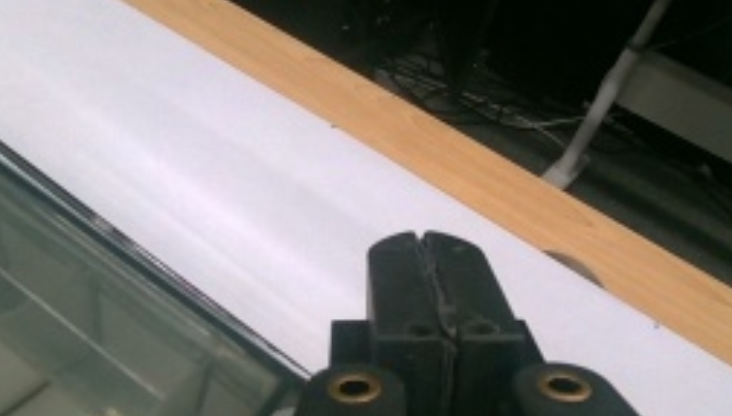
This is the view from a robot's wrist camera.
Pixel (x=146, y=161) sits 0.301m from the camera.
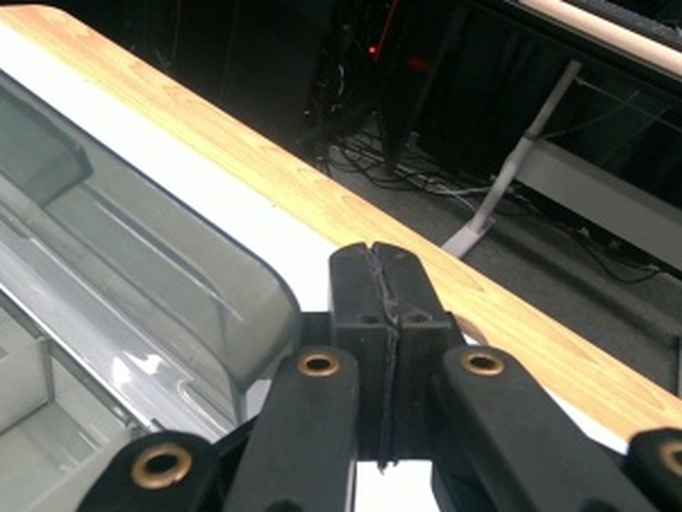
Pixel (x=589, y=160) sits 1.675m from the camera.
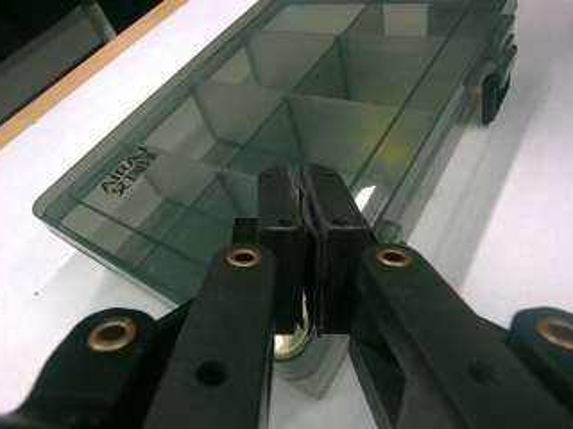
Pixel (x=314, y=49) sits 0.199m from the camera.
